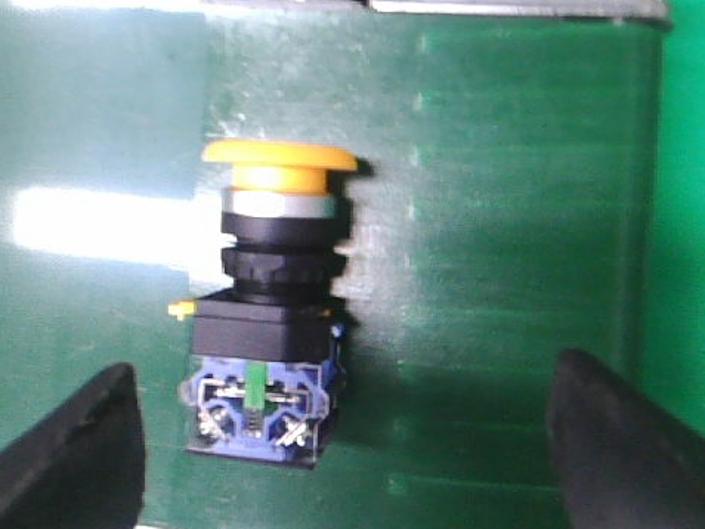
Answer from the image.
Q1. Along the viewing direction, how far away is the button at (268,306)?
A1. 7.0 inches

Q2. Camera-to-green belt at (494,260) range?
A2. 7.9 inches

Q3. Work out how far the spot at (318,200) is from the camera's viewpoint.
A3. 7.5 inches

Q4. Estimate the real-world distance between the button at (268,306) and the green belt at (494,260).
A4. 2.5 inches

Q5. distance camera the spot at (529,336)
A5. 7.8 inches

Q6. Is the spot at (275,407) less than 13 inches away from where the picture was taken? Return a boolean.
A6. True

